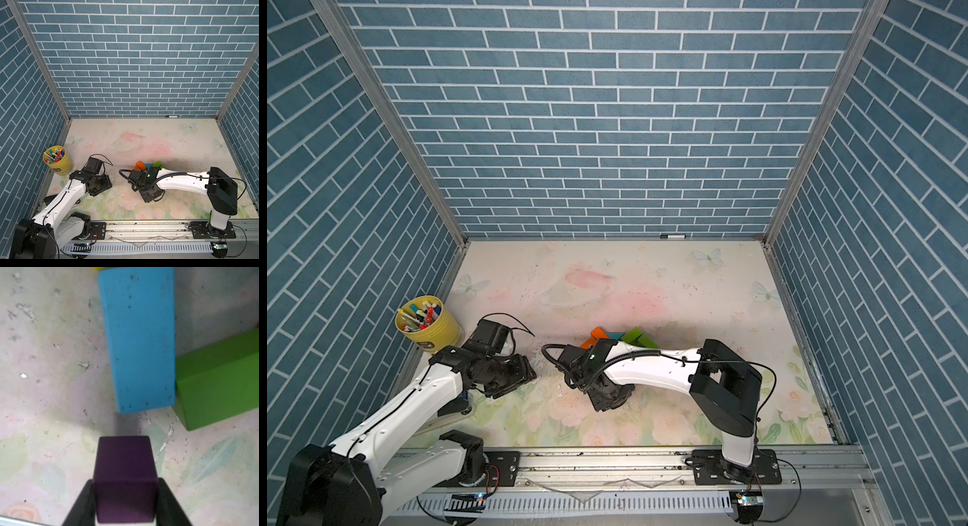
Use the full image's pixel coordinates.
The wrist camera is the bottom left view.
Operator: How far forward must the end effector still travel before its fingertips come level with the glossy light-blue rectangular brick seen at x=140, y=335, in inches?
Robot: 0.4 inches
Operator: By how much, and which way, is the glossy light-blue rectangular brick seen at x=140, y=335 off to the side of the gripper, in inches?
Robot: 0.3 inches to the right
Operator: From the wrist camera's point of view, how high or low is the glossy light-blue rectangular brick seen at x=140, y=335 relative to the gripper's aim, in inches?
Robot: 2.8 inches up
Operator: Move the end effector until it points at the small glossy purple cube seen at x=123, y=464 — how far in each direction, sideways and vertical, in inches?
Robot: 0.0 inches to the right; 0.6 inches up
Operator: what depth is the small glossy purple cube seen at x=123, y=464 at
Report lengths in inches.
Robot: 3.5 inches
